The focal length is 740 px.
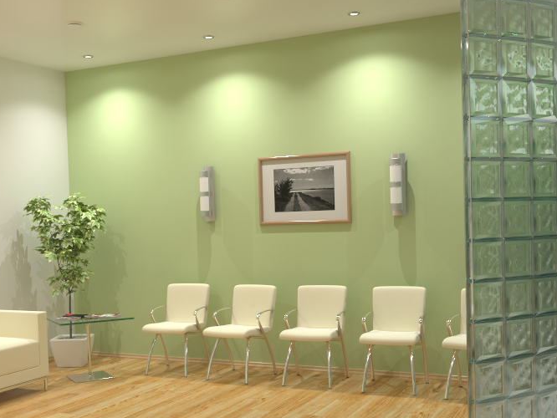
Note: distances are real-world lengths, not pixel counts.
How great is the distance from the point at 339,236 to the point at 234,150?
1.46 meters

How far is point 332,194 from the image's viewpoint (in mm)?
7335

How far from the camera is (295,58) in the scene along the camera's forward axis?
751cm

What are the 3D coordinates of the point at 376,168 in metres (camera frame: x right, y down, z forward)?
(0.94, -0.38, 7.15)

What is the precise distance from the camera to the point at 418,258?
697cm

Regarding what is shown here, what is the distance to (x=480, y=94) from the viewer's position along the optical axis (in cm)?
369

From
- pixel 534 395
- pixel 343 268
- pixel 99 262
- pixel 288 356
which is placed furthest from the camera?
pixel 99 262

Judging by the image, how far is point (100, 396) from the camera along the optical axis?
6504 mm

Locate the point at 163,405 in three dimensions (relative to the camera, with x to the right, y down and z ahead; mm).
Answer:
(-970, 1654, 6149)

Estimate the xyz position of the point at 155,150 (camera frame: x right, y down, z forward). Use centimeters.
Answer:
(-136, -65, 822)

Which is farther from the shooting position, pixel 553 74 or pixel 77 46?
pixel 77 46

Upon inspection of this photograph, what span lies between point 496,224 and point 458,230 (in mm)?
3153

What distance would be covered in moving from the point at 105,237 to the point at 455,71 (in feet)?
14.0

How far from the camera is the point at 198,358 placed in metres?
7.99

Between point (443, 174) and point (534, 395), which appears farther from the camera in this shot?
point (443, 174)

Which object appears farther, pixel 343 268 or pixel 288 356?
pixel 343 268

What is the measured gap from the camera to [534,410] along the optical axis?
12.5 feet

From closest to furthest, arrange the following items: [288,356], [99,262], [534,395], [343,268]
[534,395] < [288,356] < [343,268] < [99,262]

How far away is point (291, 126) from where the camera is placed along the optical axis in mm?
7528

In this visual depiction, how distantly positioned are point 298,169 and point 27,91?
319cm

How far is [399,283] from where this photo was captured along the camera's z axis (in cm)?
705

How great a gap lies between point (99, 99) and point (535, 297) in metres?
6.05

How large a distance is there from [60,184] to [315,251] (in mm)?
3236
